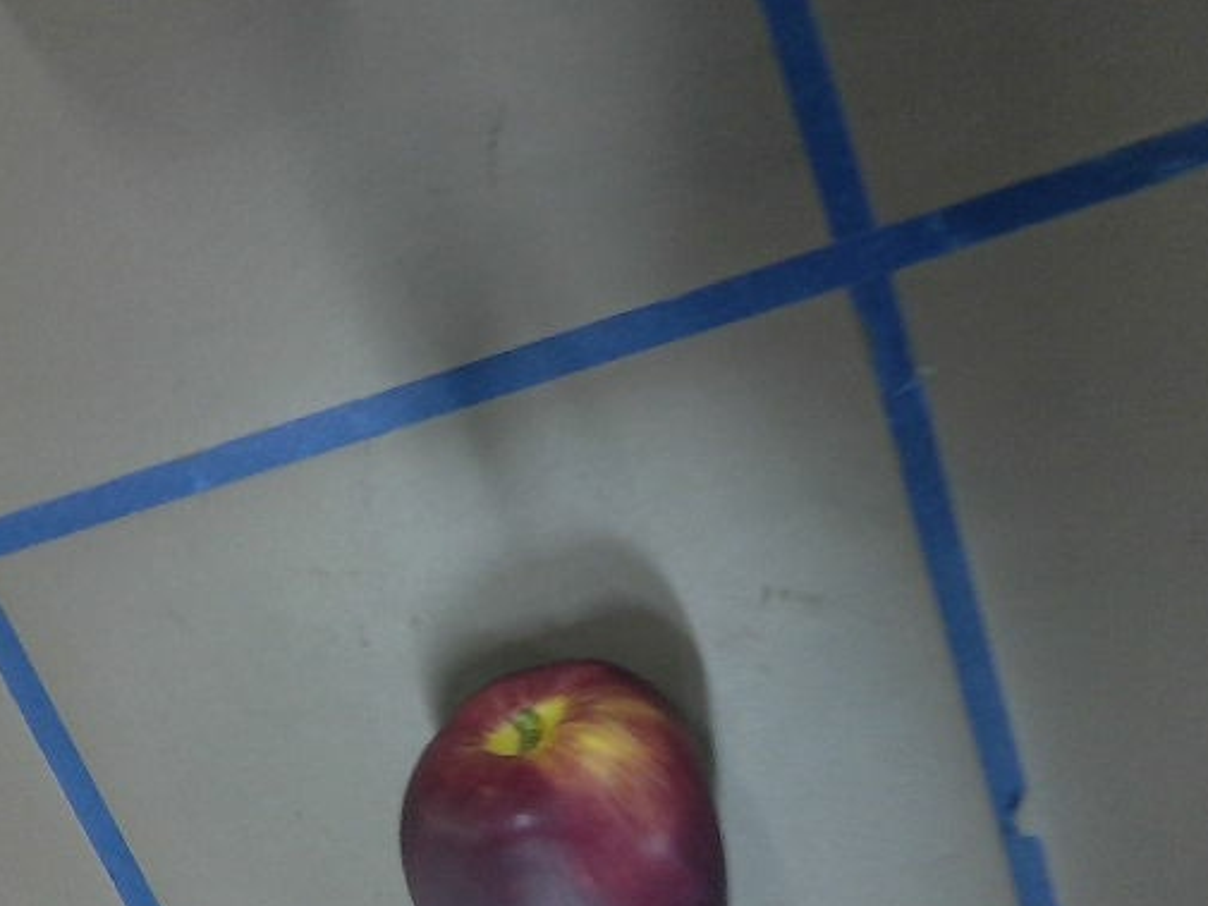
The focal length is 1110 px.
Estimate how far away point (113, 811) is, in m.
0.311
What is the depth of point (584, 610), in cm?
28.2
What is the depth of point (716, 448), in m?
0.266
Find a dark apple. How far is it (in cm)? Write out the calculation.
Pixel: (563, 856)
Endpoints: (415, 902), (717, 819)
Size in pixels = √((717 − 415)² + (902 − 819)²) = 313 px
Real size ≈ 7.1 cm
Depth = focal length × real size / size in pixels = 1110 × 7.1 / 313 = 25.2 cm
